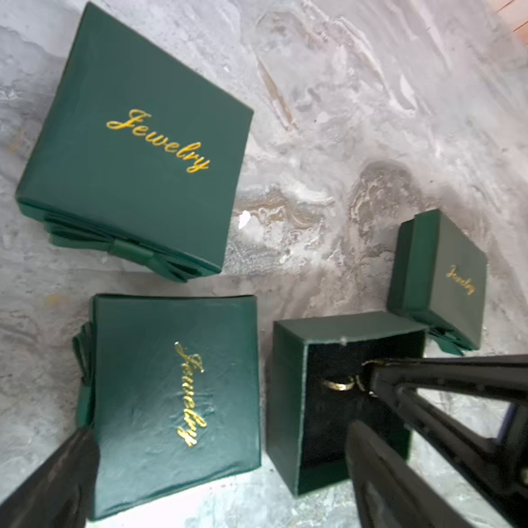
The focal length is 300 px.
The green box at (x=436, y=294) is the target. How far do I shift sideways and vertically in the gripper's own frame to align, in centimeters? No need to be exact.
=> The gripper should go 16 cm right and 3 cm down.
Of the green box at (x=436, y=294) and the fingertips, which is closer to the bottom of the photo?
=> The fingertips are nearer the bottom of the photo than the green box at (x=436, y=294).
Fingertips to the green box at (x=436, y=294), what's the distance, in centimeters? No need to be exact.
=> Estimated at 21 cm.
